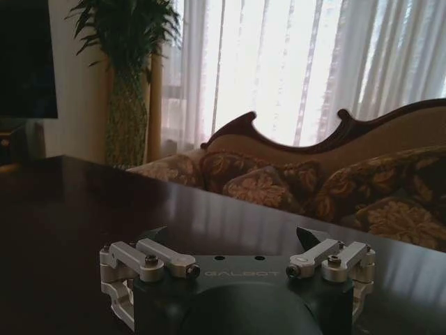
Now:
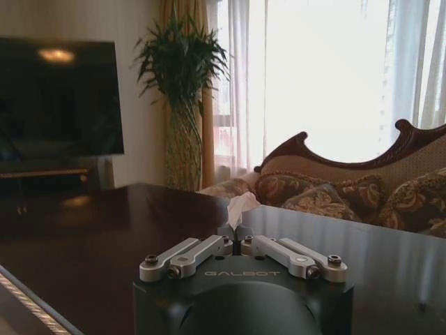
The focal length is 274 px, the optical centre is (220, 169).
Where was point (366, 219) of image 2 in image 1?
[302, 202]
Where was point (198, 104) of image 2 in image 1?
[145, 71]
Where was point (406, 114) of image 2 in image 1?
[347, 105]
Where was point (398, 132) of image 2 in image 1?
[339, 120]
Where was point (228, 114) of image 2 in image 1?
[178, 85]
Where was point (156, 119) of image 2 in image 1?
[98, 83]
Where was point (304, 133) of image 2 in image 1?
[253, 113]
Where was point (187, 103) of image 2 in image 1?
[133, 69]
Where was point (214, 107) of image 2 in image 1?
[163, 77]
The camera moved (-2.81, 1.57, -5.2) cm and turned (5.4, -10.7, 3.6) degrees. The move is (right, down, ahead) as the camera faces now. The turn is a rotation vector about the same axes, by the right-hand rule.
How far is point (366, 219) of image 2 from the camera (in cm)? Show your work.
In image 1: (302, 202)
Lens distortion: small
Corrected for the turn = (302, 202) rotated by (-5.4, 10.7, -3.6) degrees = (367, 225)
Shift in y = 225 - 219 = 6 px, too small to triangulate
Depth ~ 138.9 cm
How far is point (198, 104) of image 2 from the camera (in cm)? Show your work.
In image 1: (145, 71)
Lens distortion: small
Corrected for the turn = (145, 71) rotated by (-5.4, 10.7, -3.6) degrees = (194, 105)
Shift in x = 194 - 198 = -4 px, too small to triangulate
Depth ~ 227.7 cm
